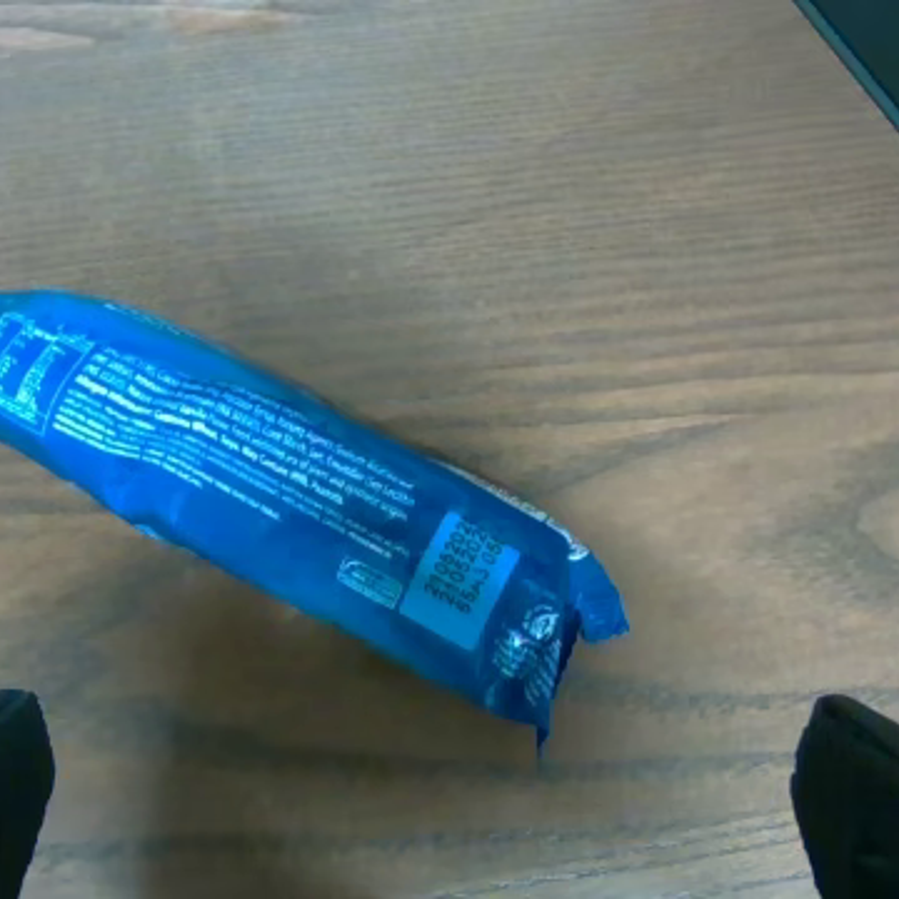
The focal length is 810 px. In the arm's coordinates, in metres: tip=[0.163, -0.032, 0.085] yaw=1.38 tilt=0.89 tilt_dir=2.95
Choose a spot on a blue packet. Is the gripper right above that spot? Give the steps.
Blue packet: pixel (206, 450)
Spot straight below the gripper: (408, 782)
Gap right in the image ≈ -0.045 m
Gap up in the image ≈ 0.065 m
Image right, in the arm's axes = (cos(yaw), sin(yaw)) = (cos(1.38), sin(1.38)) = (0.190, 0.982)
Image up, in the arm's axes = (-sin(yaw), cos(yaw)) = (-0.982, 0.190)
Move = gap right × image right + gap up × image up = -0.045 × (0.190, 0.982) + 0.065 × (-0.982, 0.190) = (-0.072, -0.032) m
Target = tip + move = (0.163, -0.032) + (-0.072, -0.032) = (0.091, -0.064) m
Distance to move = √((-0.072)² + (-0.032)²) = 0.079 m
Lined up (within 0.02 m)? 0.079 ≥ 0.02, so no
